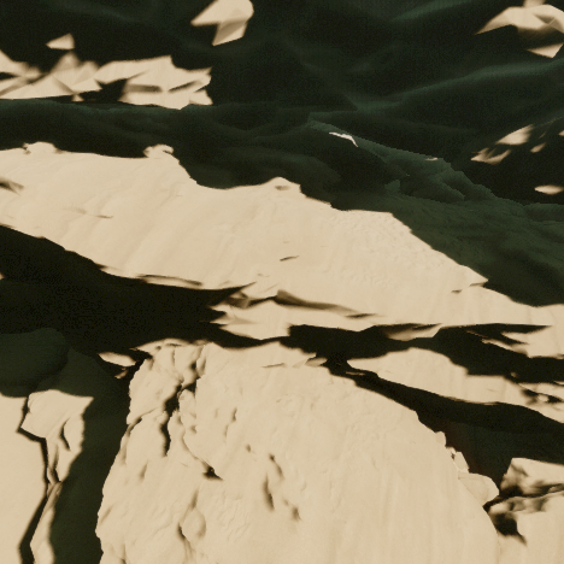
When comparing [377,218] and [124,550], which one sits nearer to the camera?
[124,550]

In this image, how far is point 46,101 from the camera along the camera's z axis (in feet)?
39.8

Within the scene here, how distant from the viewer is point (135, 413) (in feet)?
38.0

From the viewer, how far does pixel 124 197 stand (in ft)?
36.6

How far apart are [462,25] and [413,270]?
24.8 ft

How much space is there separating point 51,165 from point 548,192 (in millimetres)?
15101

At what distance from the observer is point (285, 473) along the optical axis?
9.47 m

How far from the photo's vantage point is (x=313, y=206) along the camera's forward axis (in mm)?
15796

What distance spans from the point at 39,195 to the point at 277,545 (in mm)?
10338

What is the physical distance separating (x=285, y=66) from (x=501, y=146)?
27.7 ft

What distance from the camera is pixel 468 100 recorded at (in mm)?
15103

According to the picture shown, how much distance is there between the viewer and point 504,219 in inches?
702

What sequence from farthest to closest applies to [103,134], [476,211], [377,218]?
[476,211], [377,218], [103,134]

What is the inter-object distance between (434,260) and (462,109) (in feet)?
22.6

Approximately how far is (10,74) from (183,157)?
6152mm

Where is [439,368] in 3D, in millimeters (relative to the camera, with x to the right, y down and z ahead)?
(4906, 2638, 12956)

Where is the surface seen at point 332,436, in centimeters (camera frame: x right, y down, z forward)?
(130, 412, 1101)

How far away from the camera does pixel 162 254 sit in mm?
10360

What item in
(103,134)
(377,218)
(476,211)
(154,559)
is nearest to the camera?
(154,559)

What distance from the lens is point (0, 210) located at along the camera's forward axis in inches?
379

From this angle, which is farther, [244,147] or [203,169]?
[244,147]

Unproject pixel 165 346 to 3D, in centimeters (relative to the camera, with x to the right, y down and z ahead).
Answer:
(-399, 213, 1303)

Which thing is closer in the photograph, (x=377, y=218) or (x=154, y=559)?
(x=154, y=559)
